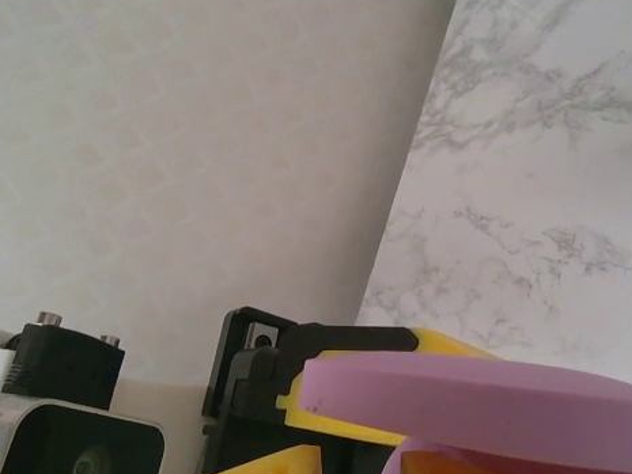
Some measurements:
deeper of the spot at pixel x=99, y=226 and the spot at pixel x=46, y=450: spot at pixel x=99, y=226
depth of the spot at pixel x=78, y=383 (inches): 4.9
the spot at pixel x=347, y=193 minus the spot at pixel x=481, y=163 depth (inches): 7.5
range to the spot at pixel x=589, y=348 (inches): 15.9
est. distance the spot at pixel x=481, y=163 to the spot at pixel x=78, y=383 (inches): 21.0
